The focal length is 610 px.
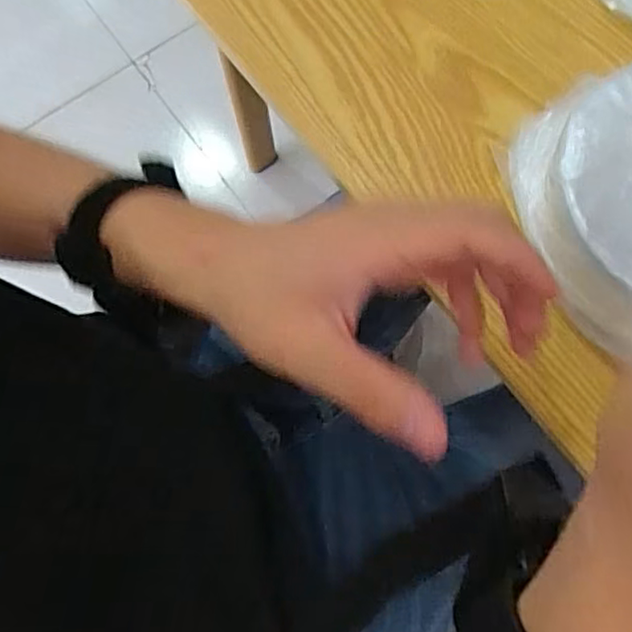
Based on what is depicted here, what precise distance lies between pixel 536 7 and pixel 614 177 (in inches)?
7.67

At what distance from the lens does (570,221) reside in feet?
0.924

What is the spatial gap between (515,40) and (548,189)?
0.155 metres

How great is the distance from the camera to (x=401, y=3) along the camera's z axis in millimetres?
408

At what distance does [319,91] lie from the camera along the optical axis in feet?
1.300

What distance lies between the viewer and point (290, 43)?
410 millimetres

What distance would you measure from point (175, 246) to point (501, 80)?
0.250 m

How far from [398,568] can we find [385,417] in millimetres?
317

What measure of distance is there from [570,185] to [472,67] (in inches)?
6.20

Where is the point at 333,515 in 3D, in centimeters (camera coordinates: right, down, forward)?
(1.9, 14.4, 52.2)

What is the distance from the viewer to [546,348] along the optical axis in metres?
0.339

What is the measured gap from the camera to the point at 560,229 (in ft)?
0.972

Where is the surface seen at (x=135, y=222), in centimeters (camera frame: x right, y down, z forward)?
(-8.2, -4.7, 29.0)

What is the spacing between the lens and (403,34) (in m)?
0.400

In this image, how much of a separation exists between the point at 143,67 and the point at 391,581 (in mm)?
1291

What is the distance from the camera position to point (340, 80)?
0.397 metres

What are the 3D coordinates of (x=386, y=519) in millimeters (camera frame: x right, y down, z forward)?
(60, 150, 525)

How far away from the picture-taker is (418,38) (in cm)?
39.6
